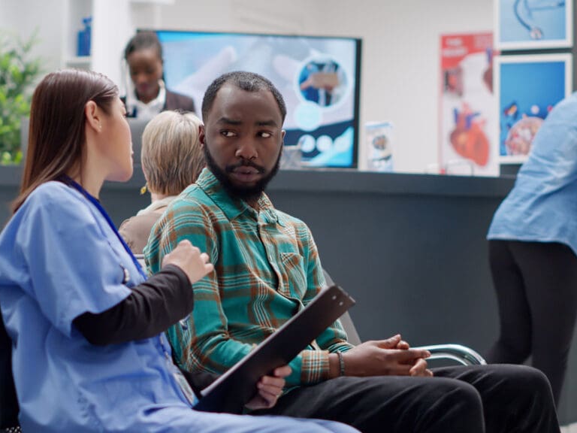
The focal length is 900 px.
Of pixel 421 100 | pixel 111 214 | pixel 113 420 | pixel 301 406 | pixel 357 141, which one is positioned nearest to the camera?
pixel 113 420

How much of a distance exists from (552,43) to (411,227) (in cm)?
130

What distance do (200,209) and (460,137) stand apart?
6.86 metres

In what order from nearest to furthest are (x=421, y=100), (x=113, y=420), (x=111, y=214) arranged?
(x=113, y=420)
(x=111, y=214)
(x=421, y=100)

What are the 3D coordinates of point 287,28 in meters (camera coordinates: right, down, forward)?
(-0.01, -1.79, 8.50)

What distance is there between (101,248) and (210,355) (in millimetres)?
256

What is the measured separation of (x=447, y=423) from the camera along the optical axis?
1.35m

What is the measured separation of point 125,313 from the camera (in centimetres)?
122

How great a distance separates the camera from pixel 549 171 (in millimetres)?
3181

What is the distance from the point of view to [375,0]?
860cm

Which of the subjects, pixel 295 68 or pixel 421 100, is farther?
pixel 421 100

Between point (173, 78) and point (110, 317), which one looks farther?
point (173, 78)

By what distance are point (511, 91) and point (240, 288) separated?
112 inches

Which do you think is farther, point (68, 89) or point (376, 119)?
point (376, 119)

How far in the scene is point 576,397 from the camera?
12.3ft

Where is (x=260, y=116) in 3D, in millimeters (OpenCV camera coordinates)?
(-48, -170, 1515)

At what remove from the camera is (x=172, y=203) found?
152 cm

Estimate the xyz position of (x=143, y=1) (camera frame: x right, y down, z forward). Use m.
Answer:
(-1.02, -1.52, 6.31)

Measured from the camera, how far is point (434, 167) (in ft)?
13.5

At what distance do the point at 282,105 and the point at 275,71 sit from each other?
3.07 m

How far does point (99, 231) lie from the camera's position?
1.28 metres

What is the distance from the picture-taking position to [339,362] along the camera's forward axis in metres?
1.44

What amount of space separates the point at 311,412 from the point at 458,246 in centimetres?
208
